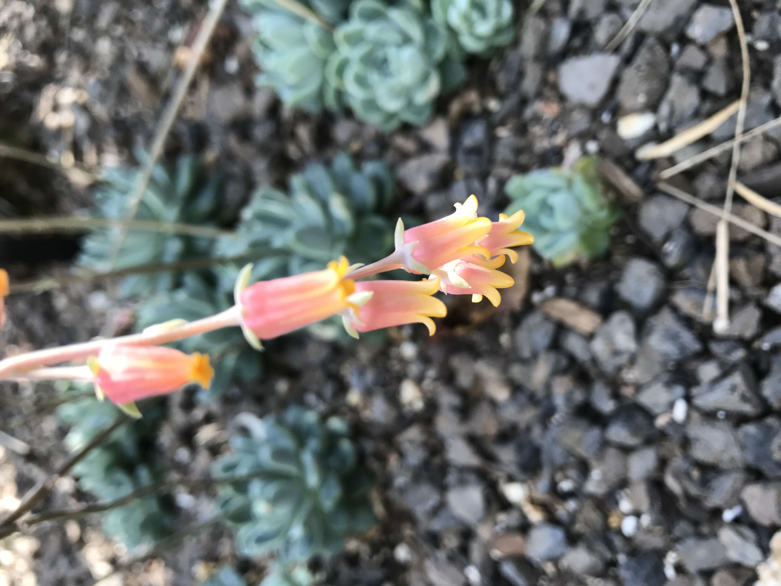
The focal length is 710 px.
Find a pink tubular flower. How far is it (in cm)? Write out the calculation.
Pixel: (294, 300)
Opposite edges: (240, 314), (354, 284)
Size in the image = sqrt((354 - 240)**2 + (314 - 284)**2) = 118 px
True size ~ 1.3 cm
Distance = focal length * true size / size in the image = 710 * 1.3 / 118 = 7.8 cm
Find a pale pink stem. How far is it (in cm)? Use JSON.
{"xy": [55, 374], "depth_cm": 7.8}
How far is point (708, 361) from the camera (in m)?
0.11
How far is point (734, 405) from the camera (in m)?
0.11
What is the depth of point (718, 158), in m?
0.12
